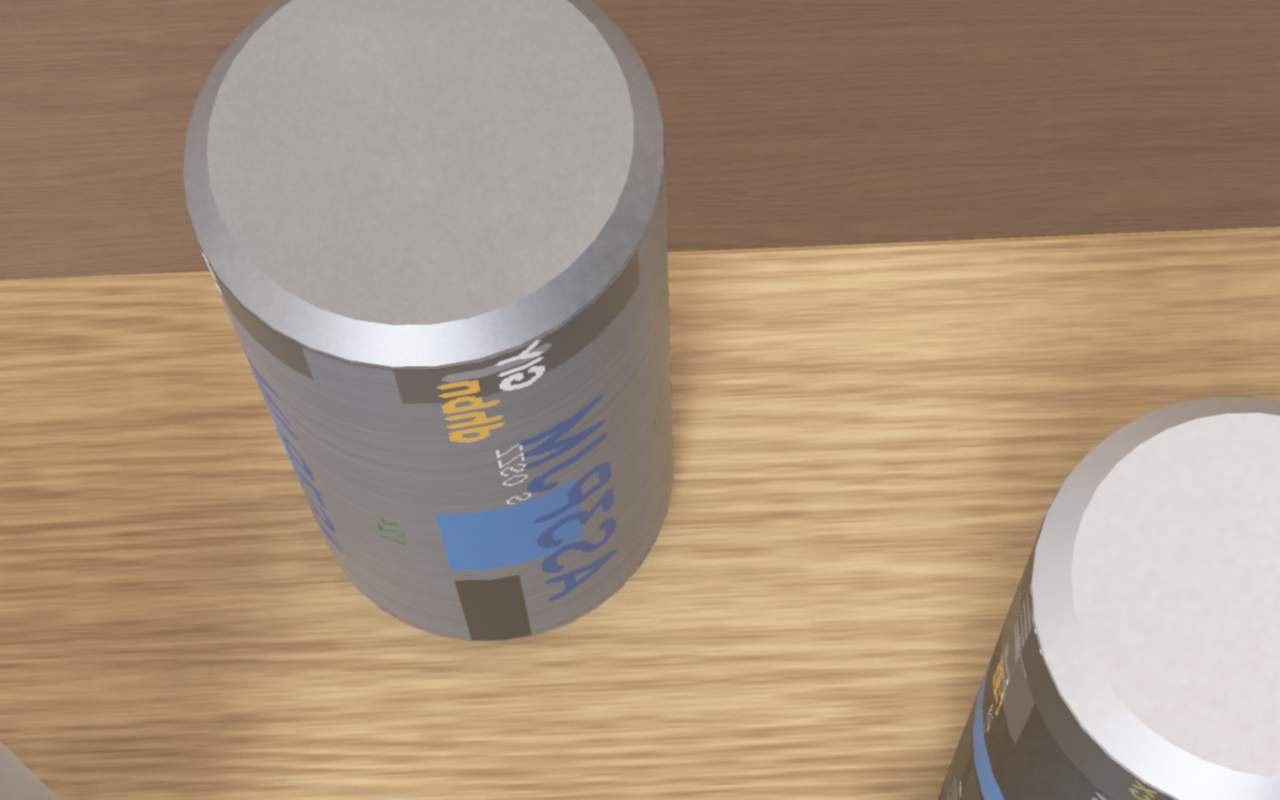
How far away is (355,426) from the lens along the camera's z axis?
317 millimetres

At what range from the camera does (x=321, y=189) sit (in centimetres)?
30.1

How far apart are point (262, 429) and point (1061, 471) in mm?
148

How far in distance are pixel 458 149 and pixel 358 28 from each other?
24mm

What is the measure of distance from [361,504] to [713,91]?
0.879m

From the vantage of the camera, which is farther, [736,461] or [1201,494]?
[736,461]

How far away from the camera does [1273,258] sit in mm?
431

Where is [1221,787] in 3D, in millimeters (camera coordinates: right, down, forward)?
(66, 44, 254)

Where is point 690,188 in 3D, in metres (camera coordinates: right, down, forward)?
(0.026, -0.111, 1.180)

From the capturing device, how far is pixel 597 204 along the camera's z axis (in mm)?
299

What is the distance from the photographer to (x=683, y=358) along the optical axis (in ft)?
1.394

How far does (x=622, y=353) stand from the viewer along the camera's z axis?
1.055ft

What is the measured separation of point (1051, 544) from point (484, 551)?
11.6 centimetres

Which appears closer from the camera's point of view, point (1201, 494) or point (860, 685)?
point (1201, 494)

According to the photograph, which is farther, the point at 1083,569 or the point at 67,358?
the point at 67,358

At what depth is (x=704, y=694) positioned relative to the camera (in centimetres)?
39.8

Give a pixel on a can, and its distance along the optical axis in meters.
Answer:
(450, 293), 0.294 meters

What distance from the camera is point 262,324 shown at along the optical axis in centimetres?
30.0
